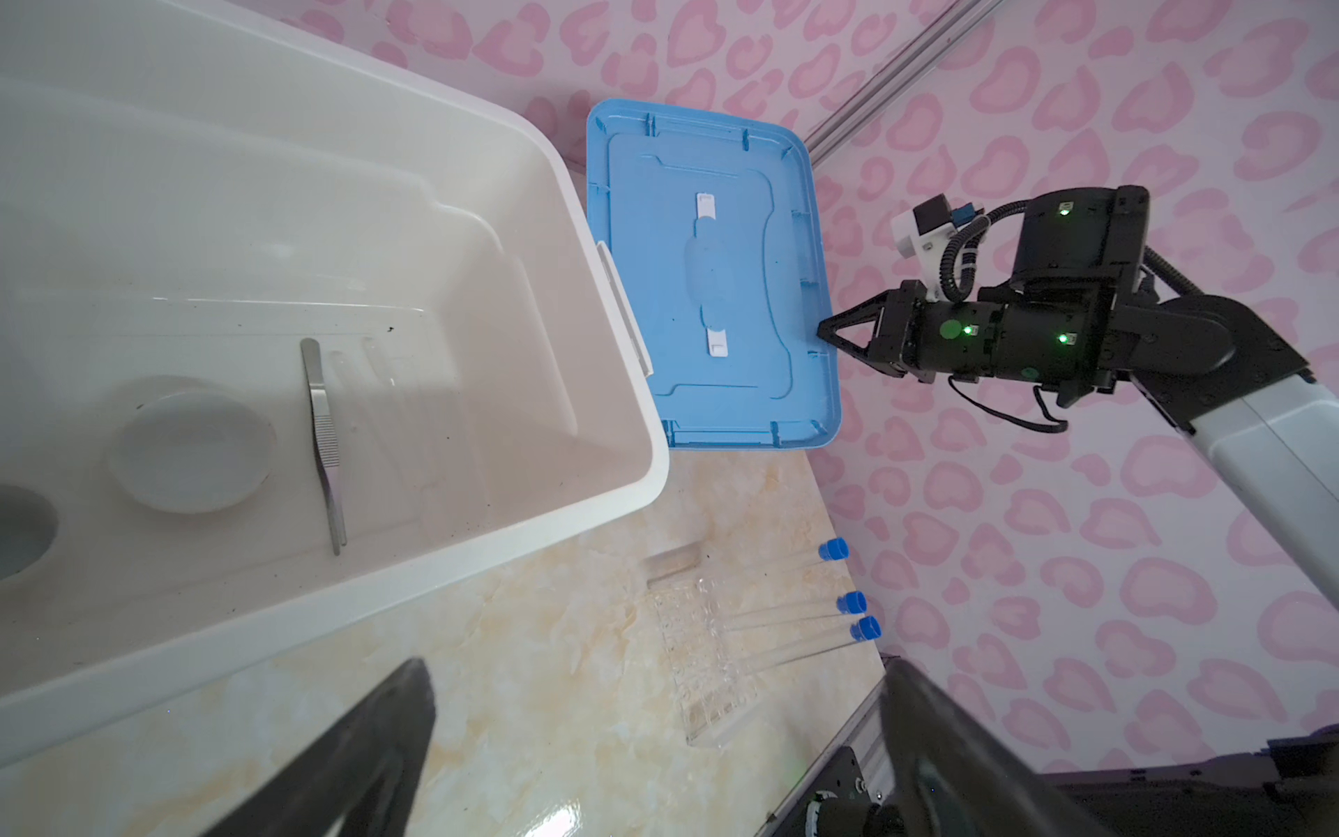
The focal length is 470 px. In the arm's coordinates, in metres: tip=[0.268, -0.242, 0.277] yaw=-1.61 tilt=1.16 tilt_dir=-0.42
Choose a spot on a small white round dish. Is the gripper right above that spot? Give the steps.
Small white round dish: pixel (188, 457)
Going straight down, the gripper lands at: (336, 717)
Error right in the picture ≈ -0.107 m
Error up in the picture ≈ 0.109 m
Picture right, in the arm's axes = (cos(yaw), sin(yaw)) = (cos(-1.61), sin(-1.61)) = (-0.039, -0.999)
Picture up, in the arm's axes = (-sin(yaw), cos(yaw)) = (0.999, -0.039)
Move = error right × picture right + error up × picture up = -0.107 × (-0.039, -0.999) + 0.109 × (0.999, -0.039) = (0.113, 0.103) m
Target = tip + move = (0.268, -0.242) + (0.113, 0.103) = (0.381, -0.139) m
Distance to move = √(0.113² + 0.103²) = 0.153 m
Lined up (within 0.02 m)? 0.153 ≥ 0.02, so no
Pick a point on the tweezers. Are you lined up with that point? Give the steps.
Tweezers: pixel (323, 425)
Going straight down, the gripper lands at: (336, 717)
Error right in the picture ≈ -0.056 m
Error up in the picture ≈ 0.153 m
Picture right, in the arm's axes = (cos(yaw), sin(yaw)) = (cos(-1.61), sin(-1.61)) = (-0.039, -0.999)
Picture up, in the arm's axes = (-sin(yaw), cos(yaw)) = (0.999, -0.039)
Move = error right × picture right + error up × picture up = -0.056 × (-0.039, -0.999) + 0.153 × (0.999, -0.039) = (0.155, 0.050) m
Target = tip + move = (0.268, -0.242) + (0.155, 0.050) = (0.423, -0.192) m
Distance to move = √(0.155² + 0.050²) = 0.163 m
Lined up (within 0.02 m)? 0.163 ≥ 0.02, so no
